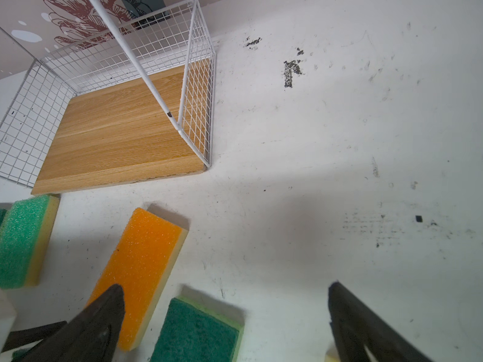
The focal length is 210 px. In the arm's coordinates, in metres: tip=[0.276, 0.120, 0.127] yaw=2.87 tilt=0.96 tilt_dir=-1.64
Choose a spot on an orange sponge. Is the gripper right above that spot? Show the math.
Orange sponge: at (142, 260)
Where the gripper would land: (258, 288)
Error right in the image ≈ -0.121 m
Error up in the image ≈ 0.025 m
Image right, in the arm's axes = (cos(yaw), sin(yaw)) = (cos(2.87), sin(2.87)) = (-0.963, 0.268)
Image up, in the arm's axes = (-sin(yaw), cos(yaw)) = (-0.268, -0.963)
Move = error right × image right + error up × image up = -0.121 × (-0.963, 0.268) + 0.025 × (-0.268, -0.963) = (0.110, -0.057) m
Goal = tip + move = (0.276, 0.120) + (0.110, -0.057) = (0.386, 0.063) m
Distance to move = √(0.110² + (-0.057)²) = 0.124 m
Lined up (within 0.02 m)? 0.124 ≥ 0.02, so no
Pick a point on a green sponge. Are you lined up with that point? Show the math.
Green sponge: at (199, 335)
Where the gripper would land: (258, 288)
Error right in the image ≈ -0.052 m
Error up in the image ≈ -0.034 m
Image right, in the arm's axes = (cos(yaw), sin(yaw)) = (cos(2.87), sin(2.87)) = (-0.963, 0.268)
Image up, in the arm's axes = (-sin(yaw), cos(yaw)) = (-0.268, -0.963)
Move = error right × image right + error up × image up = -0.052 × (-0.963, 0.268) + (-0.034) × (-0.268, -0.963) = (0.059, 0.019) m
Goal = tip + move = (0.276, 0.120) + (0.059, 0.019) = (0.335, 0.139) m
Distance to move = √(0.059² + 0.019²) = 0.062 m
Lined up (within 0.02 m)? 0.062 ≥ 0.02, so no
